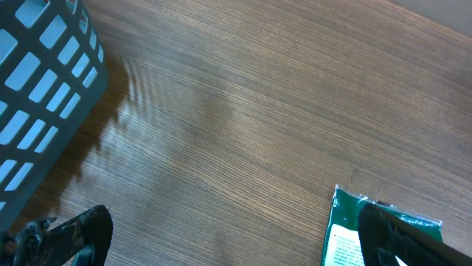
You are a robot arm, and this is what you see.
**Question:** L/R offset to the green packet from the tips?
**Answer:** Measured left/right from the fingertips, the green packet sits 11.4 cm right.

**Question:** Gripper needs to go left or right to reach the basket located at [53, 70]?
**Answer:** For alignment with the basket, the direction of travel is left.

**Question:** remaining end effector advance to the green packet?
**Answer:** The fingertips would draw even with the green packet after a forward move of 10.3 cm.

**Question:** Compute the up-down displacement of the basket from the gripper's pointing axis in the gripper's frame.
**Answer:** For the arm to point straight at the basket, its up/down shift in the gripper's own frame is 3.5 cm up.

**Question:** how much further forward from the gripper tips to the basket
**Answer:** Ignoring sideways offset, the basket is ahead of the fingertips along the tool axis by 11.7 cm.

